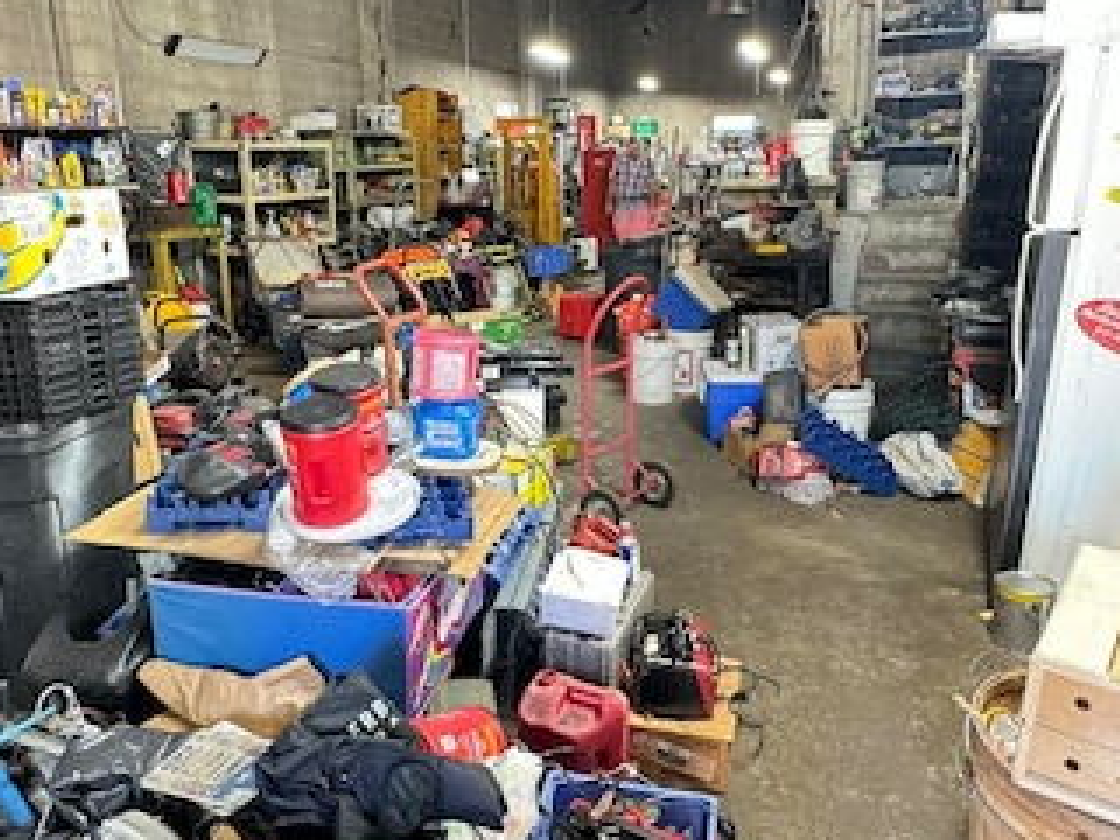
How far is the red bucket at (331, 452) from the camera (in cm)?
196.2
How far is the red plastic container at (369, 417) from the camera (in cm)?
208.2
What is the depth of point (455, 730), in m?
1.999
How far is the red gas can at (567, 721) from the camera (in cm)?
219.7
